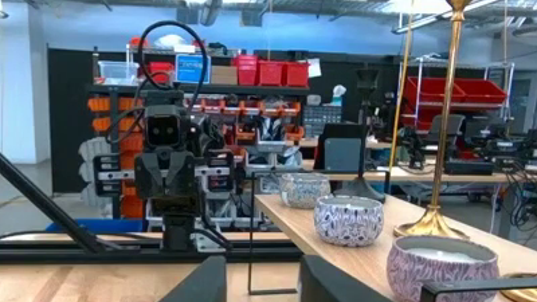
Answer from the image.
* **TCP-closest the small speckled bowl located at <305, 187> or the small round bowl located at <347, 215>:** The small round bowl
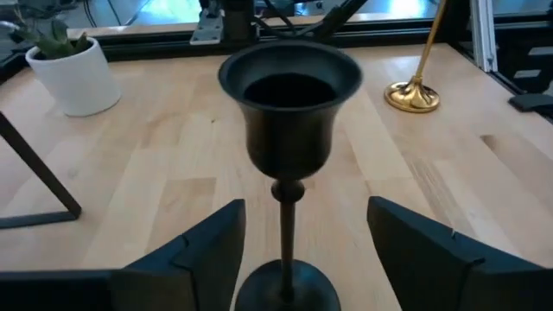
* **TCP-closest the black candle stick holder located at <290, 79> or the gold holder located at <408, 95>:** The black candle stick holder
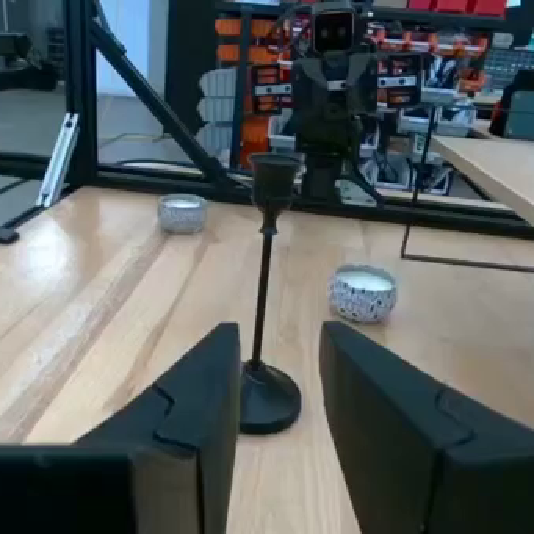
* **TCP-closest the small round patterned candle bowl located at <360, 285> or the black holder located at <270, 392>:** The black holder
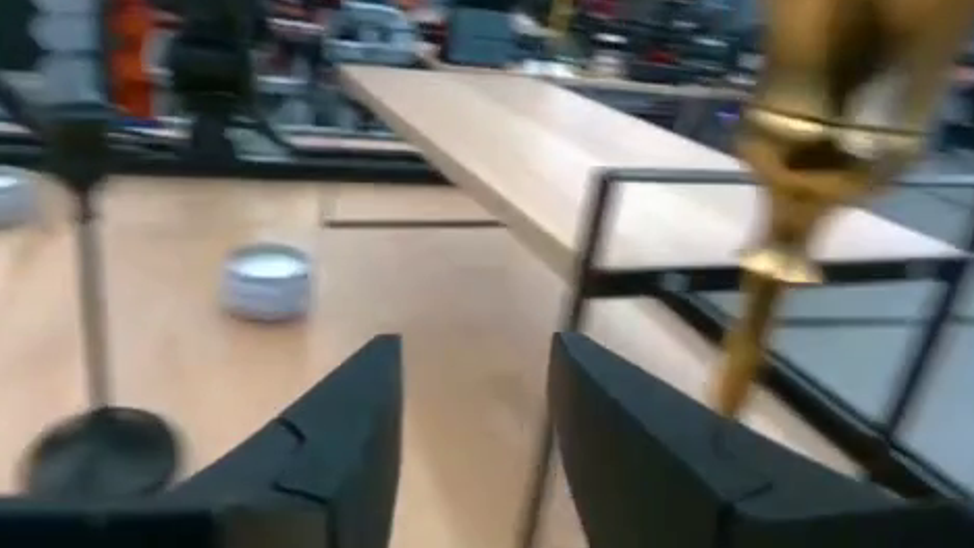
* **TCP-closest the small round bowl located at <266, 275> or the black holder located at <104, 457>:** The black holder
